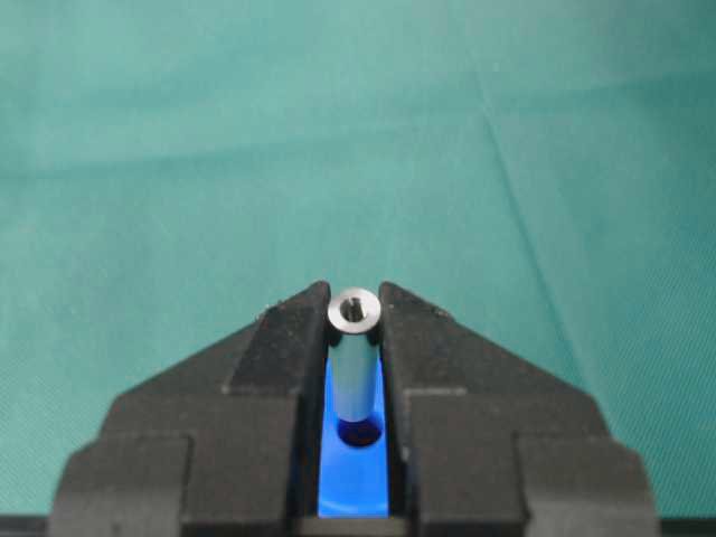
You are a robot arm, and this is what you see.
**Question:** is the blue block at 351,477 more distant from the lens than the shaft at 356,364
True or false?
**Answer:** True.

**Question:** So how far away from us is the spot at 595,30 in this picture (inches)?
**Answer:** Somewhere near 14.1 inches.

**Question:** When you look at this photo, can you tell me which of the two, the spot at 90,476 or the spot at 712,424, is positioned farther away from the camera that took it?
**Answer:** That's the spot at 712,424.

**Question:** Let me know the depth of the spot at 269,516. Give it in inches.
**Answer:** Somewhere near 3.1 inches.

